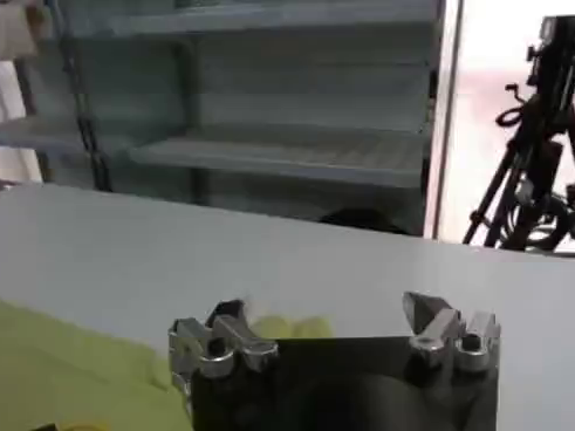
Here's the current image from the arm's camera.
Identify the one closer to the camera: the point at column 32, row 114 or the shirt at column 38, row 363. Format: JSON
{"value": "shirt at column 38, row 363"}

How far is the point at column 465, row 128 from me, looking through this camera? Use centimetres. A rough figure will do. Format: JSON
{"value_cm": 116}

The point at column 392, row 218 is less than 300 centimeters from camera, true? Format: JSON
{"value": true}

From the camera, how far is the point at column 40, row 97? Use centimetres. A rough figure will do. Format: JSON
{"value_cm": 188}

Give me the depth of the point at column 451, row 267. Use centimetres. A rough figure will do. Format: JSON
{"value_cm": 42}

